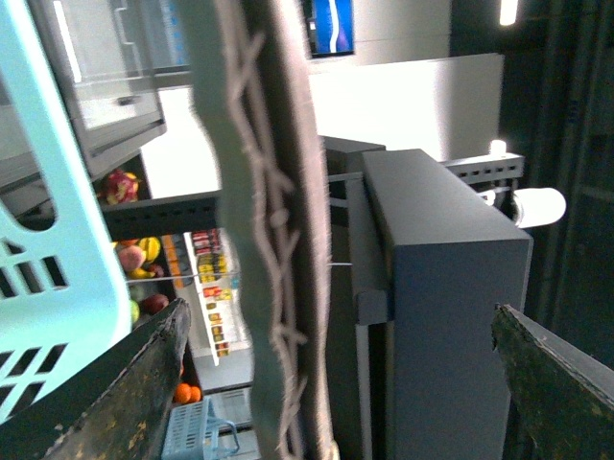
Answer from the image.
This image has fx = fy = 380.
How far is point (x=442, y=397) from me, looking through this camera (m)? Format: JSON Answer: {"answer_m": 0.326}
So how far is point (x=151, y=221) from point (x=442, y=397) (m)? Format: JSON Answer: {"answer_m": 0.519}
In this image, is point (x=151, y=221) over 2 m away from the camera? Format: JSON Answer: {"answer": false}
